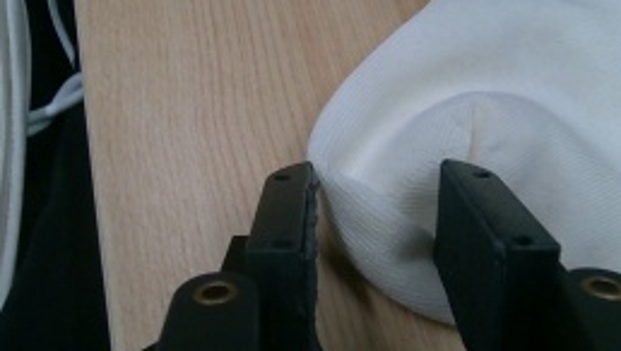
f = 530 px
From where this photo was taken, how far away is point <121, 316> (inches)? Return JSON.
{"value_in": 4.3}
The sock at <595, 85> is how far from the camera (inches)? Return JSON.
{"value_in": 4.3}
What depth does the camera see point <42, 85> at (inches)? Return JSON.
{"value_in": 8.0}
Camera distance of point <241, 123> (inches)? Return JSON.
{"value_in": 4.9}
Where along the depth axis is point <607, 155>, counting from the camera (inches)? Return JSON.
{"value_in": 3.9}
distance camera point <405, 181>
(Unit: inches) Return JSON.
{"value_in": 3.9}
